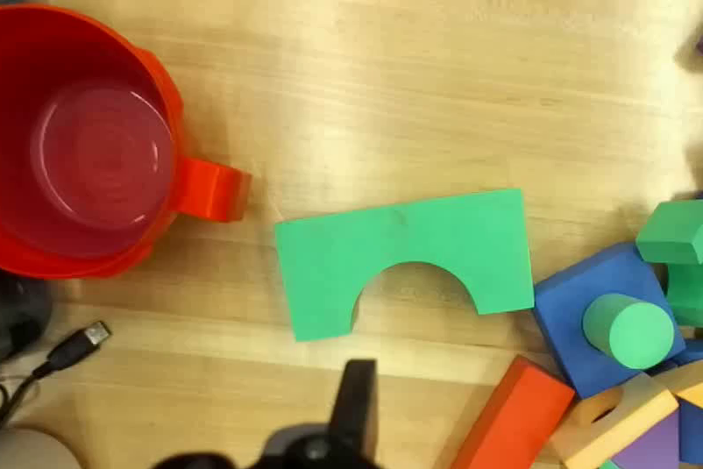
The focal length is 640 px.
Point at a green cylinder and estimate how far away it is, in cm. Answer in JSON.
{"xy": [629, 325], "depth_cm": 35.8}
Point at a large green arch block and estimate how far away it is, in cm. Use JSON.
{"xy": [454, 233], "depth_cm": 39.2}
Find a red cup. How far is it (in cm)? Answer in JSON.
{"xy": [56, 176], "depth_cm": 40.1}
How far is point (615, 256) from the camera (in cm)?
40.4
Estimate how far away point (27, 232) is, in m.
0.375
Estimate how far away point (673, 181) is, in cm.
43.3
